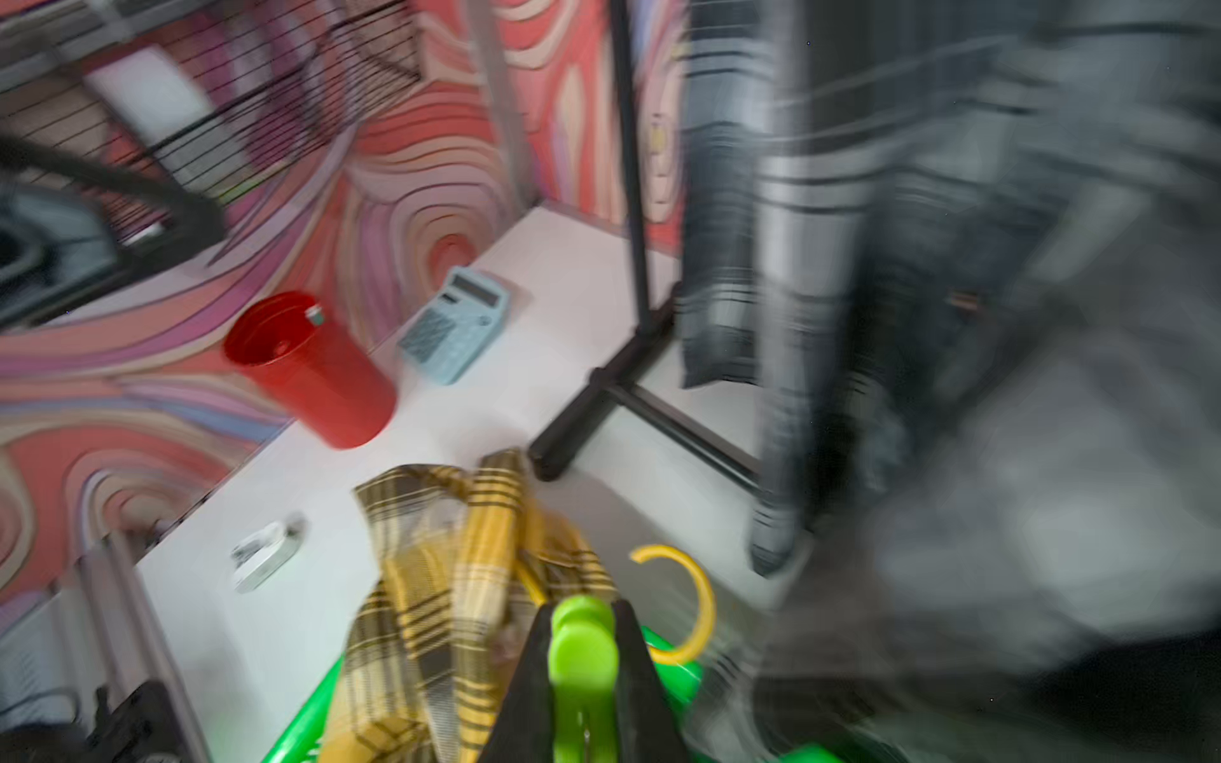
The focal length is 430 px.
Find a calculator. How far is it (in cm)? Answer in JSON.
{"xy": [460, 322], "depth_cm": 58.9}
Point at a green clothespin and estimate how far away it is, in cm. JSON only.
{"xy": [582, 655], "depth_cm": 7.1}
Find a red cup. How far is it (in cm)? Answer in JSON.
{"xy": [328, 369], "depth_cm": 45.4}
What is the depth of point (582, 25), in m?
0.537
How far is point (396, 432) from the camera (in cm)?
53.1
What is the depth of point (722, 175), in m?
0.328
